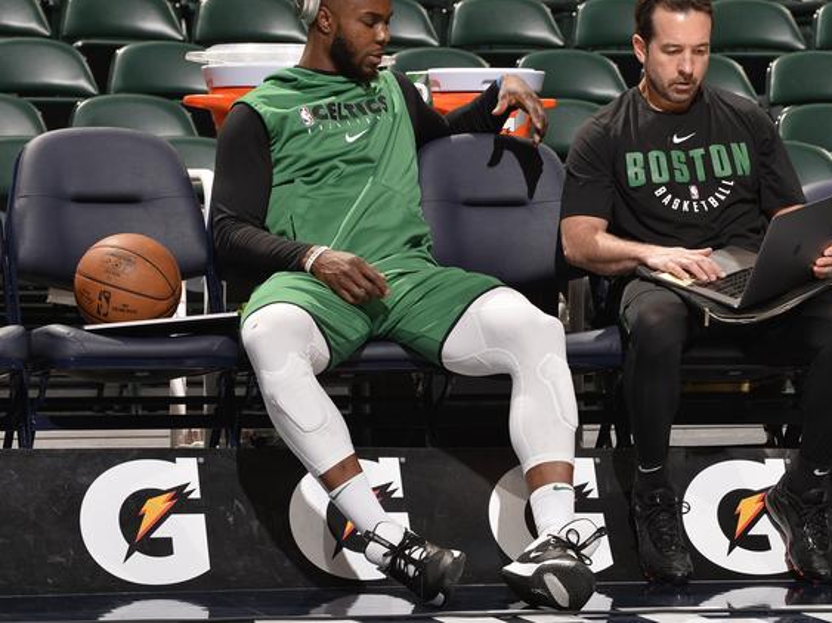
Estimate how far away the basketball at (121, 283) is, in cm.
682.2
